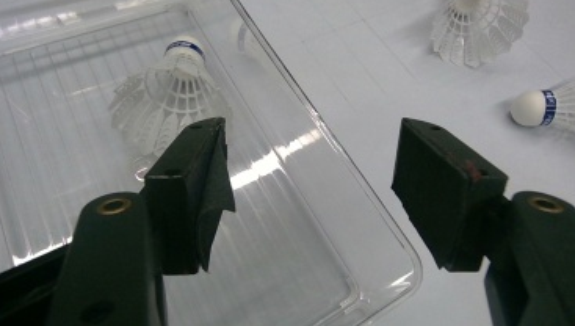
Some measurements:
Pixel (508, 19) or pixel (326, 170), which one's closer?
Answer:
Pixel (326, 170).
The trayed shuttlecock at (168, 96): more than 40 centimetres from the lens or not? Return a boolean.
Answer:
False
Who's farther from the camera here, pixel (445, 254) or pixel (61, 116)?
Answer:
Pixel (61, 116).
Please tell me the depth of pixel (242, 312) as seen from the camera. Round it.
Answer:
About 18 centimetres.
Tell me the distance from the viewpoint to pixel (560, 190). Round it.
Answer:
About 23 centimetres.
